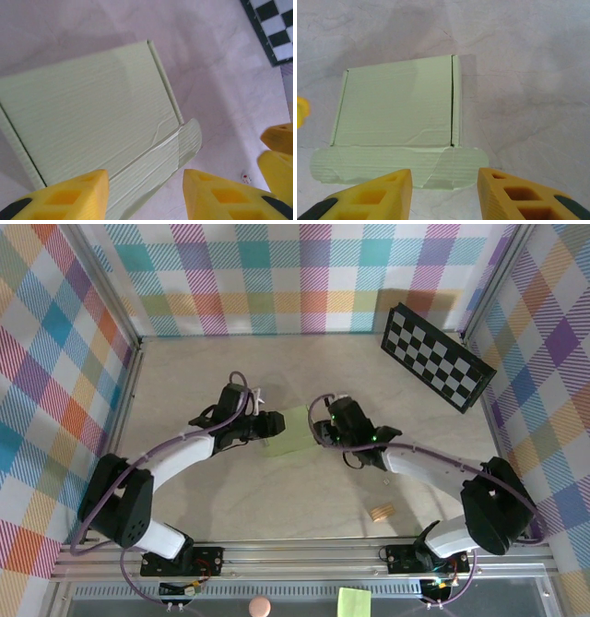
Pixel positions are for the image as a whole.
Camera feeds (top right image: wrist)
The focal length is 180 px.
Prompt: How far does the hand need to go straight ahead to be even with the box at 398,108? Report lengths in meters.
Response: I'd say 0.111 m.

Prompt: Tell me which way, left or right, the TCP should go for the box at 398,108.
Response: That's left.

